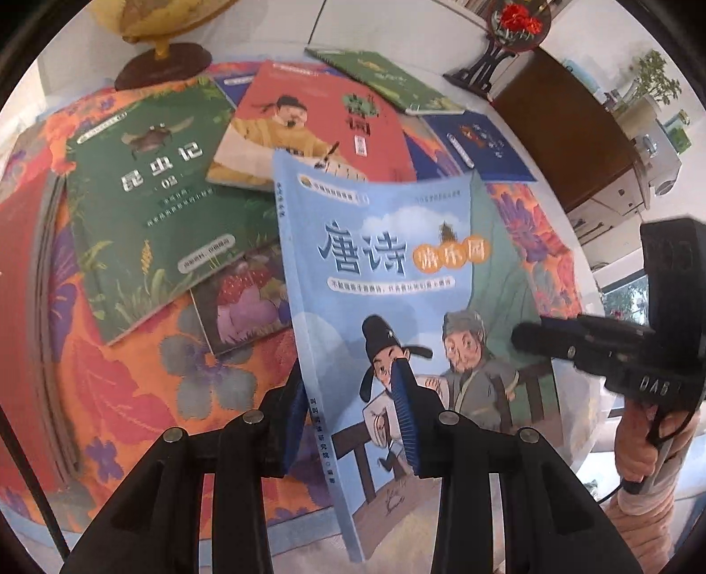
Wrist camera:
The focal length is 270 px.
<question>Is the point at (542, 290) more remote from the camera than the point at (569, 338)?</question>
<answer>yes</answer>
<question>Next, the distance between the floral cloth located at (131, 377) and the point at (570, 399).</question>
<answer>417 millimeters</answer>
<question>In this image, which is closer: the point at (231, 261) or the red book located at (318, 127)?</question>
<answer>the point at (231, 261)</answer>
<question>Depth of the point at (520, 112) from the viewer?</question>
<answer>490 millimeters</answer>
